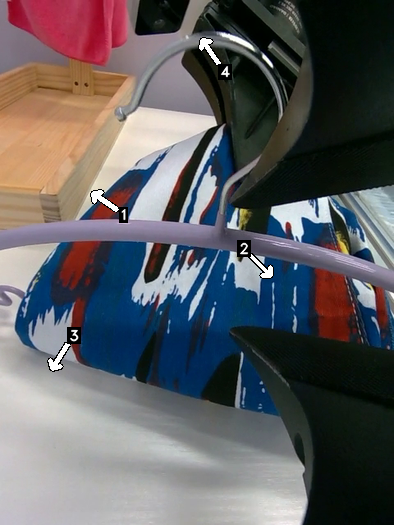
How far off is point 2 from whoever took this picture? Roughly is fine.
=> Roughly 22 cm from the viewpoint.
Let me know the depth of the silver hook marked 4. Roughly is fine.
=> The silver hook marked 4 sits about 23 cm away.
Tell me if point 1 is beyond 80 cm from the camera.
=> Nope.
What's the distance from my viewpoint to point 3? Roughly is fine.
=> 22 cm, roughly.
